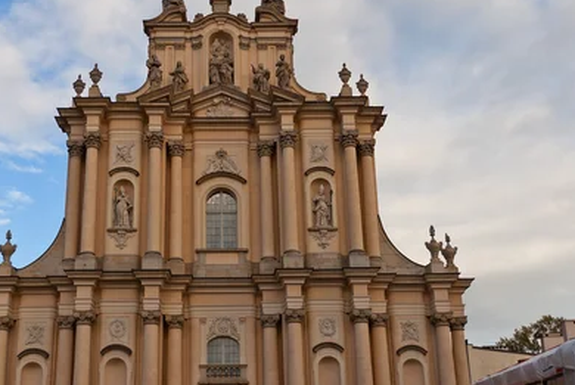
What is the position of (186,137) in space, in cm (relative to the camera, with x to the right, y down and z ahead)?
(-331, -179, 2551)

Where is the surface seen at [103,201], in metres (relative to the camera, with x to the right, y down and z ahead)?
(-5.78, 0.28, 24.39)

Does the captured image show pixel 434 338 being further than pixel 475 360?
No

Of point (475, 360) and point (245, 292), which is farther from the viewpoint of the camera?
point (475, 360)

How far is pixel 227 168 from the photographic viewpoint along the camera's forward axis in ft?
82.6

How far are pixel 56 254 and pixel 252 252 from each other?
20.0 feet

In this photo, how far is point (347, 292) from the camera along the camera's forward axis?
2361 cm

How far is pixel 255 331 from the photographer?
2335 centimetres

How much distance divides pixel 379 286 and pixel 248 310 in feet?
13.2

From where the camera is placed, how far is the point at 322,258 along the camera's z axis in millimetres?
24018

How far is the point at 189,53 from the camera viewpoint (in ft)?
88.2

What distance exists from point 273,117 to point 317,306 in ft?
20.5

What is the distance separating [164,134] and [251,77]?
3.83 metres

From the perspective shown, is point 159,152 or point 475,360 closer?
point 159,152

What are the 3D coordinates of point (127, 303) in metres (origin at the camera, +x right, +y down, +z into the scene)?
(-4.73, 3.27, 23.02)

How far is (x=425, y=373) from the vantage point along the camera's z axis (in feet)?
76.8

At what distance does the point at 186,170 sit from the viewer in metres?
25.2

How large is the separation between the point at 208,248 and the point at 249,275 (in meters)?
1.58

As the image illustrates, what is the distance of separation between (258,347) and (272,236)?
11.2 feet

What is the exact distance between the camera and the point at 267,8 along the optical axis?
2769cm

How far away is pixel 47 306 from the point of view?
75.9 ft
